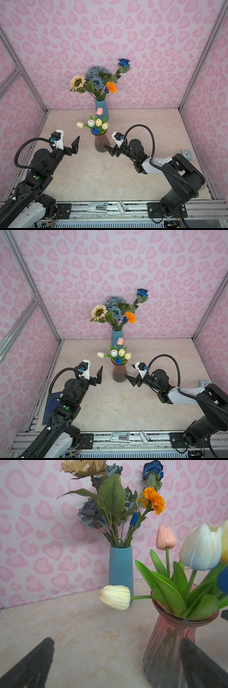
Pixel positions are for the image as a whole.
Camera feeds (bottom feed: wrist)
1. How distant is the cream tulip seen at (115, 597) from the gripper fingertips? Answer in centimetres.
Something like 12.4 cm.
